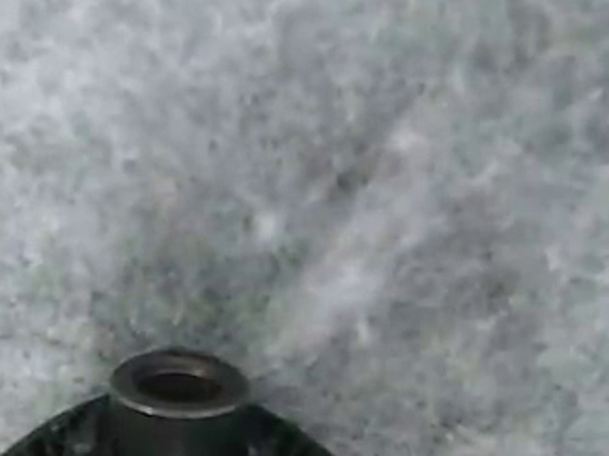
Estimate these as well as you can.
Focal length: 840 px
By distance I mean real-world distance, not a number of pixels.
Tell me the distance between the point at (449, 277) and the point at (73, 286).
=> About 5.0 centimeters.
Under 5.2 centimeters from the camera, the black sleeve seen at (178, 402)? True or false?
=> False.
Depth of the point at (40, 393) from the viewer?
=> About 11.6 centimeters.
